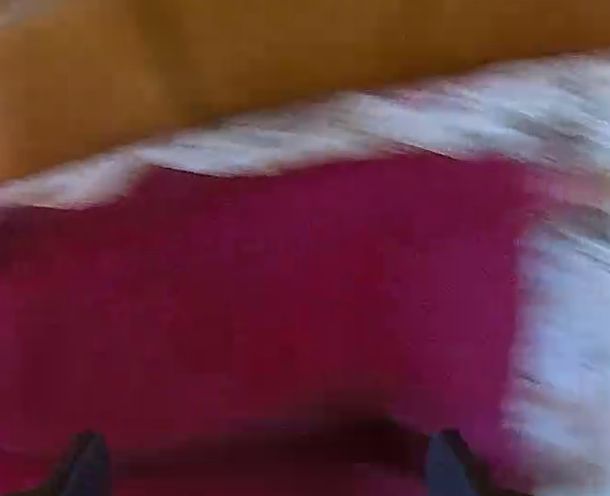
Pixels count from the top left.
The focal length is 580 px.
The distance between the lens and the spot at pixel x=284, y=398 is 22.2 cm.
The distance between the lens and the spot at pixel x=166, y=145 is 40.5 cm.
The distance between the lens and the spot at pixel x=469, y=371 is 21.6 cm.
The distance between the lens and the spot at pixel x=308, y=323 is 24.0 cm.
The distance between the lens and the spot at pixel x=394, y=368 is 22.0 cm.
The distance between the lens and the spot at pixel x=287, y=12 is 41.0 cm.
